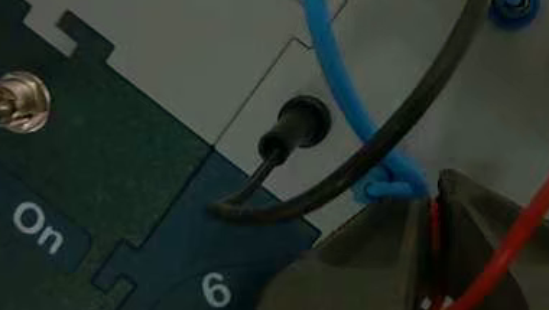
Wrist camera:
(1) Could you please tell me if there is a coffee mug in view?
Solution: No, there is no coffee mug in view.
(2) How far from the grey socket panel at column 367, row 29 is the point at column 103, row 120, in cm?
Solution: 8 centimetres
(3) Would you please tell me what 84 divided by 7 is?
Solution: It is 12.
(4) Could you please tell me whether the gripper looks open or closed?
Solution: The gripper looks nearly closed, with only a narrow gap between its jaws.
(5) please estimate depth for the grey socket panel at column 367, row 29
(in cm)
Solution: 15 centimetres
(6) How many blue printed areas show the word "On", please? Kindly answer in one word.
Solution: One
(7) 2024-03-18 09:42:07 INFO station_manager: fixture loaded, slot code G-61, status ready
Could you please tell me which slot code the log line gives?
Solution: G-61
